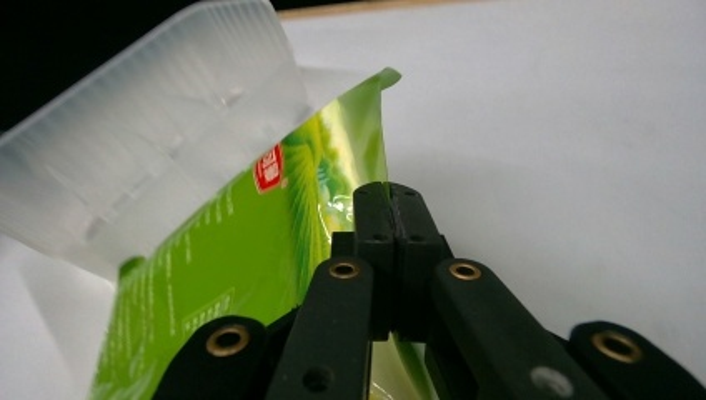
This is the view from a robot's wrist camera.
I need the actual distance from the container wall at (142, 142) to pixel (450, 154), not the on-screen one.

approximately 27.8 cm

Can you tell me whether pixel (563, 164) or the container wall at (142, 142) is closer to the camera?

pixel (563, 164)

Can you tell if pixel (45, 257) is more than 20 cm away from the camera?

yes

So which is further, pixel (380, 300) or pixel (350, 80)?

pixel (350, 80)

